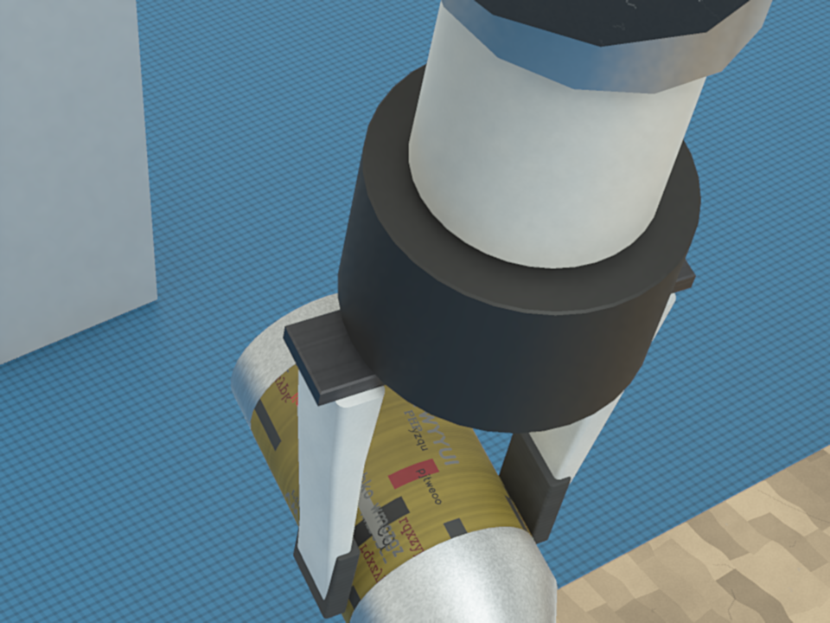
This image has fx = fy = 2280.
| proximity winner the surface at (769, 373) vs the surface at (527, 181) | the surface at (527, 181) |
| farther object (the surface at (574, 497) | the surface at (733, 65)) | the surface at (733, 65) |
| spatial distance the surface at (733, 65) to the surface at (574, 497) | 2.5 ft |
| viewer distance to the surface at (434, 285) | 1.6 ft |
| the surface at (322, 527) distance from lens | 1.9 ft |
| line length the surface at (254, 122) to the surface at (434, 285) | 6.9 ft |
